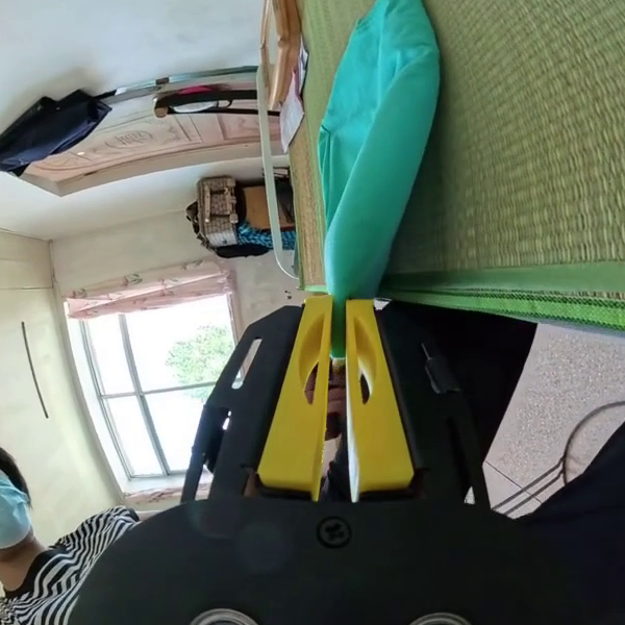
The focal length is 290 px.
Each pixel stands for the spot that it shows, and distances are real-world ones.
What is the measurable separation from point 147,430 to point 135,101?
3.905 metres

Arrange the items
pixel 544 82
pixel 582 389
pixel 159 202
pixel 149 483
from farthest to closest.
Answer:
pixel 149 483 > pixel 159 202 > pixel 582 389 > pixel 544 82

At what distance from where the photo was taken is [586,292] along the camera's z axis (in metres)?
0.118

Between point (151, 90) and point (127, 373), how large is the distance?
11.207 feet

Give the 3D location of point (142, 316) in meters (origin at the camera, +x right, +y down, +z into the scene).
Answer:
(-2.106, 0.056, 3.311)

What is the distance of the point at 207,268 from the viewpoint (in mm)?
3123

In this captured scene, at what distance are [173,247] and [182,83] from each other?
222.9 centimetres

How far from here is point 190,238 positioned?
3.092 meters

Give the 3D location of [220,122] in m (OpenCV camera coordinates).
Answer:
(-0.616, -1.201, 1.603)

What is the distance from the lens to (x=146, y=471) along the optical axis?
3.704 meters

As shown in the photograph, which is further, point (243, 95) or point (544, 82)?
point (243, 95)

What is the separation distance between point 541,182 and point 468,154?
0.082m

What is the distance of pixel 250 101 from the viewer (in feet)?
3.964

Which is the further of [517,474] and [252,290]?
[252,290]

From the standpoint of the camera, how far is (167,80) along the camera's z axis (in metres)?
1.065

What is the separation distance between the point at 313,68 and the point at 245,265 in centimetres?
270.9

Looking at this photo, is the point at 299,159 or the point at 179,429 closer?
the point at 299,159

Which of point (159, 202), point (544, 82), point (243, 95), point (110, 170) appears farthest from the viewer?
point (159, 202)

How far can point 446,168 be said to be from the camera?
23.0cm

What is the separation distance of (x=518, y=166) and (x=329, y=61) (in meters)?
0.525

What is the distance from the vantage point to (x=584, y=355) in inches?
22.90

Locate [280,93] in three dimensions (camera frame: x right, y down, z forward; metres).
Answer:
(-0.126, -0.750, 0.843)

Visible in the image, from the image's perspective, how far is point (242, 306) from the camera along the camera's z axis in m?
3.249
